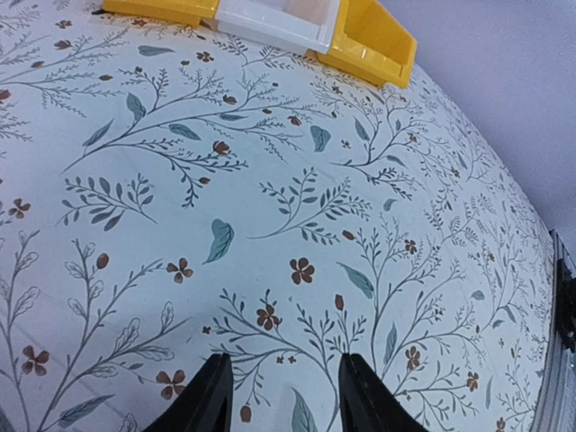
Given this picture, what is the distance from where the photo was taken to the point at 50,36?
0.178 metres

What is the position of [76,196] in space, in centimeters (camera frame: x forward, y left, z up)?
(13.4, 10.9, 0.8)

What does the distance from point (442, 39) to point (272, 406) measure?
2.274ft

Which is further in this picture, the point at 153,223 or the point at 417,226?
the point at 417,226

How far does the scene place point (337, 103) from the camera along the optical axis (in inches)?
11.42

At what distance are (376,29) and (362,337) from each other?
0.408 metres

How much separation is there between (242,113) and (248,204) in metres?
0.081

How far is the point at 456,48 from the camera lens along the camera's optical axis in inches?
19.96

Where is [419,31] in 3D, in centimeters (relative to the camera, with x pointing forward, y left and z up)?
(54.9, -29.5, 39.4)

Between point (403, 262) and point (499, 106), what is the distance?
0.503 metres

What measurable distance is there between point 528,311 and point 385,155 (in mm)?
261

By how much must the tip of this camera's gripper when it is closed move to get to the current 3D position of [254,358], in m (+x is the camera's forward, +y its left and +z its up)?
(0.041, 0.015, -0.018)

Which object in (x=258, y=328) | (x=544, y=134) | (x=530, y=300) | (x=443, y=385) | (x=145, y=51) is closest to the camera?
(x=258, y=328)

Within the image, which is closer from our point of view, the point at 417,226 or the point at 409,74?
the point at 417,226

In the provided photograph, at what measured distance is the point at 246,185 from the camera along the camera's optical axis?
7.38 inches

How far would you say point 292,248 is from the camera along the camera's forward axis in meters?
0.178

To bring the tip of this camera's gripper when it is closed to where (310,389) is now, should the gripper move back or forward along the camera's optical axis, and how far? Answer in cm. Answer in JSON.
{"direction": "forward", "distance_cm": 4.4}

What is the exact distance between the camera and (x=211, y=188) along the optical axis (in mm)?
175

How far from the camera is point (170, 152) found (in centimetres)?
17.5

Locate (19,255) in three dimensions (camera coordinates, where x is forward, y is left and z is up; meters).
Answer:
(0.106, 0.125, -0.020)

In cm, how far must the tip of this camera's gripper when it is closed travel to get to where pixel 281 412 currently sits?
5.4

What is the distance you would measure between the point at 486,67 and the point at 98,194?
667 mm

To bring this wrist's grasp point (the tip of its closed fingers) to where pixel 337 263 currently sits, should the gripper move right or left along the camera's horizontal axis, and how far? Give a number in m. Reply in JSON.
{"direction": "right", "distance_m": 0.032}

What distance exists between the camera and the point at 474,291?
239 mm

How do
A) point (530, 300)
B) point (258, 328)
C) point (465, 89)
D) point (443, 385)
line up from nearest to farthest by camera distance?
1. point (258, 328)
2. point (443, 385)
3. point (530, 300)
4. point (465, 89)

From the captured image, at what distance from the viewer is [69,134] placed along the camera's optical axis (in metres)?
0.149

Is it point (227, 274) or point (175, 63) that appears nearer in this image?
point (227, 274)
